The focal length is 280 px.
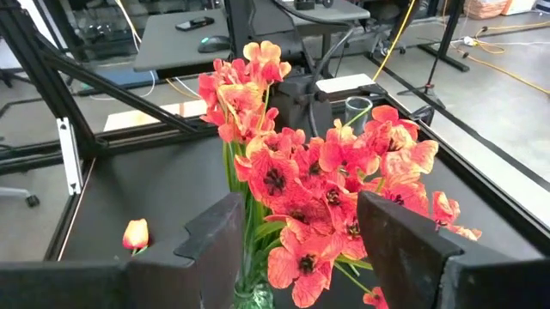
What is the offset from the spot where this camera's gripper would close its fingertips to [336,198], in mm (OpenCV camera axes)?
(18, 4, 33)

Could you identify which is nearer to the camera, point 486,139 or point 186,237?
point 186,237

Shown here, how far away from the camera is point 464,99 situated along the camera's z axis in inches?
94.33

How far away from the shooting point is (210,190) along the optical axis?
20.95 inches

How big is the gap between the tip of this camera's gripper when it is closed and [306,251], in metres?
0.036

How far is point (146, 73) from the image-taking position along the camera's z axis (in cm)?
271.3

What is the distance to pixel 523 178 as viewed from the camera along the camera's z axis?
1670mm

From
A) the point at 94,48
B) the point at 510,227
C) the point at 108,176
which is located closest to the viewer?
the point at 510,227

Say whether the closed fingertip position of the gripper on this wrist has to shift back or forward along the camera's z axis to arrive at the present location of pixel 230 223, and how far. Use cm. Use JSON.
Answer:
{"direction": "back", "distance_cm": 3.0}

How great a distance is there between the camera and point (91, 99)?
8.176 ft

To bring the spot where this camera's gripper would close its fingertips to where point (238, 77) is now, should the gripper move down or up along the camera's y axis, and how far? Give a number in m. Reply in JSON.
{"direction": "up", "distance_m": 0.079}

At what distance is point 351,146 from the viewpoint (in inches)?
5.84

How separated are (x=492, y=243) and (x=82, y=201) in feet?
2.344

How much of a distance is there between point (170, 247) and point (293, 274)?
85mm

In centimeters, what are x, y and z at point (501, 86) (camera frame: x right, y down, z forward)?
(205.1, -63.3, 255.9)

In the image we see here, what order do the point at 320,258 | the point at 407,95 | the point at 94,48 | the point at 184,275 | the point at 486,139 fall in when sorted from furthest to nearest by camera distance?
the point at 94,48
the point at 407,95
the point at 486,139
the point at 320,258
the point at 184,275

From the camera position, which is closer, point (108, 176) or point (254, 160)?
point (254, 160)

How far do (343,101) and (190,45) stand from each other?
57.5cm

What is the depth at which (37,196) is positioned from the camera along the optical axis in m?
1.618

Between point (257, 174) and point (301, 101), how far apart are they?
0.187m

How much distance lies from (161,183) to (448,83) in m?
2.877

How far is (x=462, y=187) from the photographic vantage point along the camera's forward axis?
1.715 feet

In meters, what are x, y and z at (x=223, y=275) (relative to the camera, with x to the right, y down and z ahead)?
(-0.016, 0.033, 0.075)

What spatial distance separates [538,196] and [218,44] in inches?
73.96

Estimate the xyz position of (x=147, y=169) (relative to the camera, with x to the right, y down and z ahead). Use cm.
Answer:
(-27.9, 3.2, 58.2)

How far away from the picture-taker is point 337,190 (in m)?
0.144

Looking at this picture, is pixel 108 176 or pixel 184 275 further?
pixel 108 176
